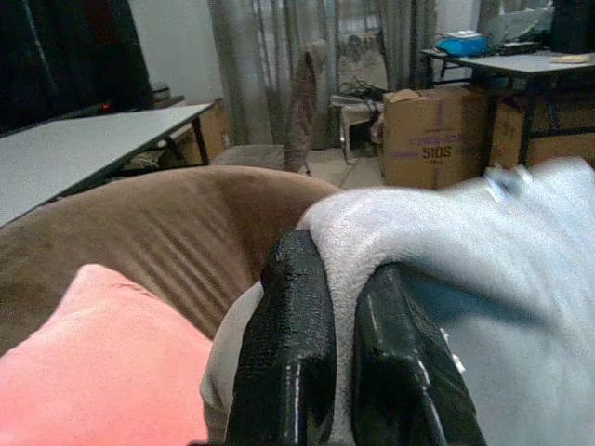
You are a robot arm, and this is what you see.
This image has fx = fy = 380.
Input: Would point (53, 426) be farther from the viewpoint than point (233, 171)? Write 1 for yes and 0 for no.
Output: 0
Input: What is the depth separation between point (505, 234) and point (56, 227), the farther of the two? Answer in a sentence.
Output: Behind point (505, 234), at a greater camera distance, sits point (56, 227), by 44.5 cm.
Input: What margin of depth does point (177, 199) have over point (73, 364)? Answer in a sentence.
Output: The depth offset of point (177, 199) relative to point (73, 364) is 37.2 cm.
Input: What's the camera depth reading for point (479, 256)? Answer in a sentence.
Output: From the viewpoint of this photo, point (479, 256) is 9.4 cm away.
Input: Tell me the distance between point (56, 227) and point (177, 199). Answer in a sentence.
Output: The segment joining point (56, 227) and point (177, 199) has a length of 20.1 cm.
Input: Could you work out the distance between point (233, 171) and point (479, 256)? Answer in a sentence.
Output: Measured point to point, point (233, 171) and point (479, 256) are 74.2 cm apart.
